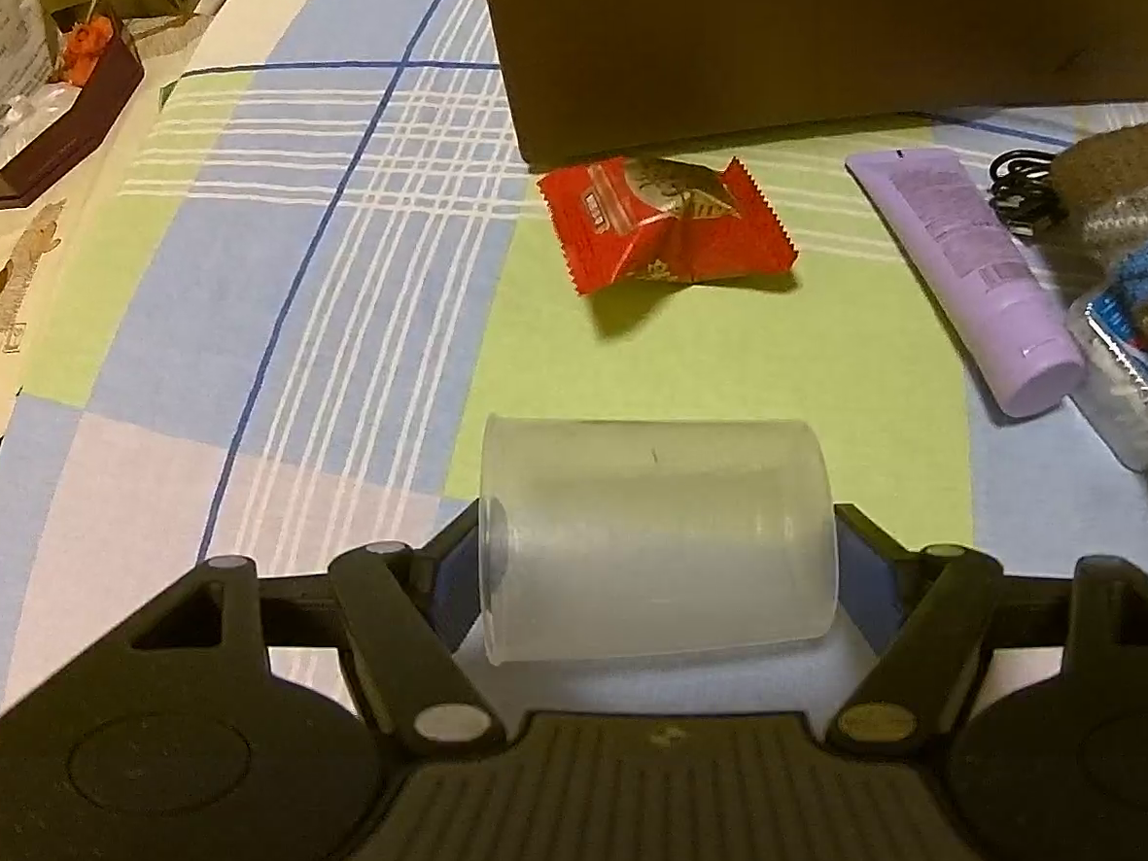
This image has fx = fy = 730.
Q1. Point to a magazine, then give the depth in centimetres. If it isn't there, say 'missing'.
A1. missing

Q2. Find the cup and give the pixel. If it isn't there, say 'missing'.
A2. (x=652, y=533)

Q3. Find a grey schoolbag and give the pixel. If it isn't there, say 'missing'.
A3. missing

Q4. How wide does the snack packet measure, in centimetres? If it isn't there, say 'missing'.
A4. 3.7

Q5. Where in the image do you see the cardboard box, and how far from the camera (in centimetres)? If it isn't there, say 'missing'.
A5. (x=860, y=6), 20.1 cm

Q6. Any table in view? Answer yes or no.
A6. yes

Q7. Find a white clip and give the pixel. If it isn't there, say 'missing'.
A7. missing

